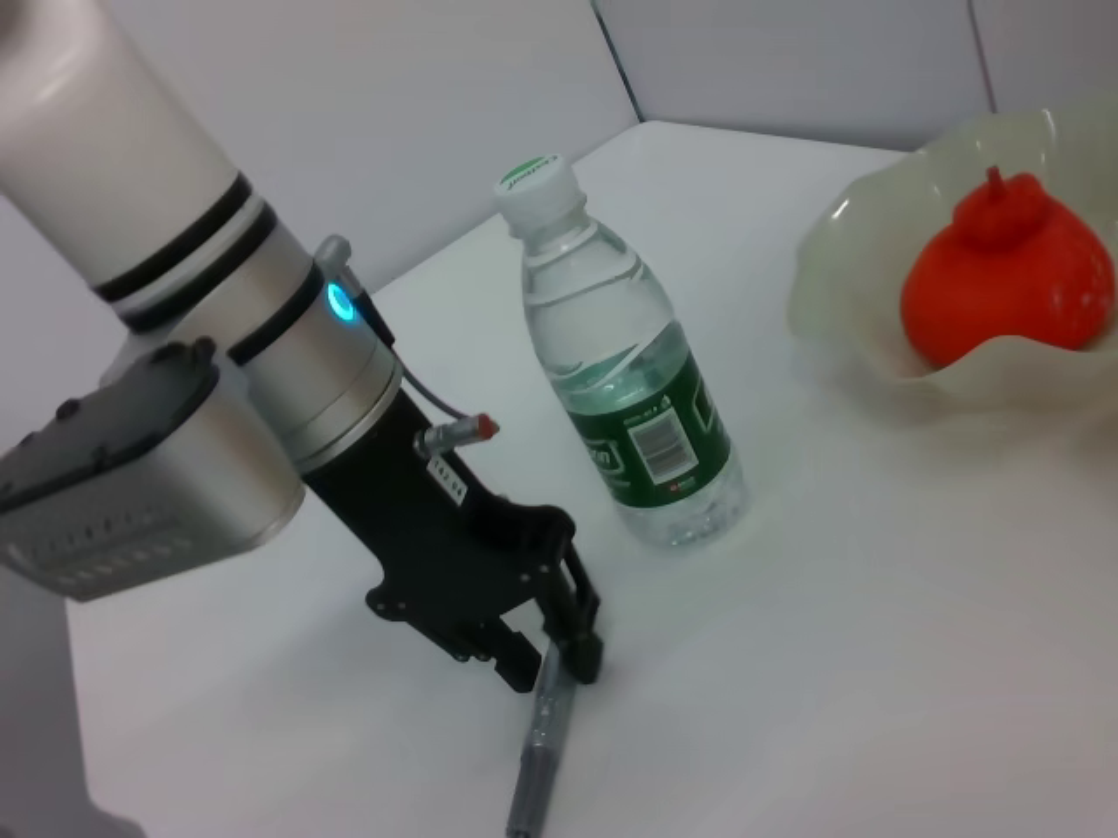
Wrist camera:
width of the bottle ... 6 cm
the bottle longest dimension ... 18 cm
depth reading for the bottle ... 42 cm
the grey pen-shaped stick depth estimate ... 40 cm
